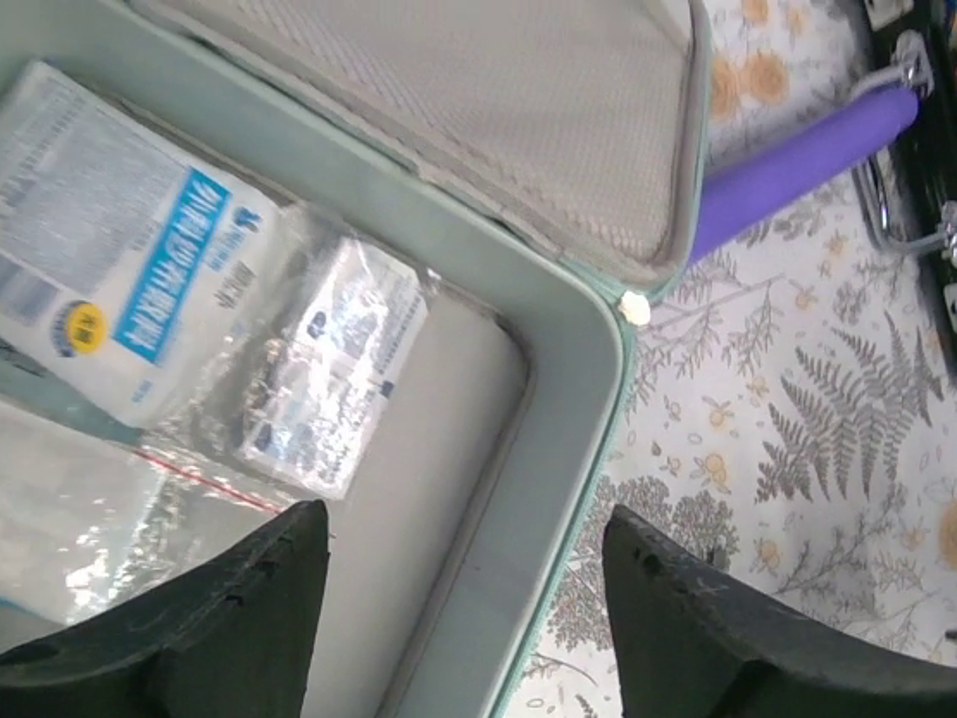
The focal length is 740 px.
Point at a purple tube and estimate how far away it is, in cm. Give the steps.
Location: (759, 185)
Edge pixels: (782, 143), (810, 190)
Apparent size = sqrt((810 - 782)^2 + (190 - 143)^2) = 55 px
Actual size: about 2.8 cm
Depth = focal length * actual size / apparent size = 740 * 2.8 / 55 = 37.7 cm
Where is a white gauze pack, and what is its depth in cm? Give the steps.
Location: (83, 237)
Edge pixels: (18, 349), (160, 136)
Apparent size = sqrt((160 - 18)^2 + (349 - 136)^2) = 256 px
Actual size: about 9.1 cm
Depth = focal length * actual size / apparent size = 740 * 9.1 / 256 = 26.3 cm
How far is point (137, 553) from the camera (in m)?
0.27
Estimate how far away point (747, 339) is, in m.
0.40
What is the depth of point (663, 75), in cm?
33.0
